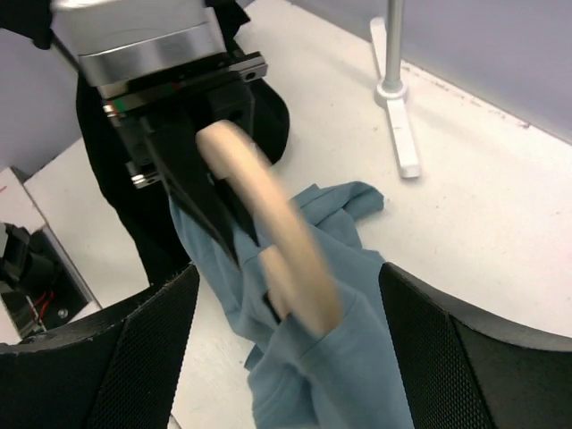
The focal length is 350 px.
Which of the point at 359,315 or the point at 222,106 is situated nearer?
the point at 222,106

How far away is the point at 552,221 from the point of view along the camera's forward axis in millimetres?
501

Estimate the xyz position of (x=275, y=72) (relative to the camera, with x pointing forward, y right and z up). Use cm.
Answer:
(72.0, -3.6, 30.3)

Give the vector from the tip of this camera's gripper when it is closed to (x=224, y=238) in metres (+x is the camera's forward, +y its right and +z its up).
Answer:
(0.063, -0.040, 0.007)

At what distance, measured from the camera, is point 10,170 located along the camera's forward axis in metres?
0.719

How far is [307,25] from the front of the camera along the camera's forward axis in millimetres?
764

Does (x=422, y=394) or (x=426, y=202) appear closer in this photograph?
(x=422, y=394)

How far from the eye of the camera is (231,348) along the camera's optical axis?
0.504m

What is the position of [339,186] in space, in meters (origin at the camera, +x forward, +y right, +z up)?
(0.529, 0.069, 0.051)

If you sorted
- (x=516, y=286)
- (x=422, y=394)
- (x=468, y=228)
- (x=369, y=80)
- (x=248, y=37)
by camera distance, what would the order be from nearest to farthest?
(x=422, y=394) < (x=516, y=286) < (x=468, y=228) < (x=369, y=80) < (x=248, y=37)

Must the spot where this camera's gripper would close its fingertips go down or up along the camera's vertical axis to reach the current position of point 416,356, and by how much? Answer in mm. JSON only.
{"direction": "down", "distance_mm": 25}

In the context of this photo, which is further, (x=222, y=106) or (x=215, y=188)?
(x=215, y=188)

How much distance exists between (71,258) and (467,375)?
689mm

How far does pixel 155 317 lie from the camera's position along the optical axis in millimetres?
104

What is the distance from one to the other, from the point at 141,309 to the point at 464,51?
0.695 meters

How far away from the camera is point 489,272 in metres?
0.488

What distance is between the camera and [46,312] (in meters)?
0.563

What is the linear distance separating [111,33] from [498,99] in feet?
2.172

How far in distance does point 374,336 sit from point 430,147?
0.476m

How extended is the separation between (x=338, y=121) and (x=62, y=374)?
24.67 inches

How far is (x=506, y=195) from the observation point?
52.9cm

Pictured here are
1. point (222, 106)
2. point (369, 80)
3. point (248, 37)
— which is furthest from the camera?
point (248, 37)

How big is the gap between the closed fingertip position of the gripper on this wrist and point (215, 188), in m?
0.075

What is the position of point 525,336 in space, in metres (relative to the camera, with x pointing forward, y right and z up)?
(0.073, 0.049, -0.024)

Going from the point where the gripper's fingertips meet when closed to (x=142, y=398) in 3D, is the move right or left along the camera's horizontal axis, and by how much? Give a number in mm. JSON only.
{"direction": "left", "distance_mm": 40}

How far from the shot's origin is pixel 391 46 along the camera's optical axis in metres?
0.540

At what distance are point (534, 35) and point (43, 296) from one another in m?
0.865
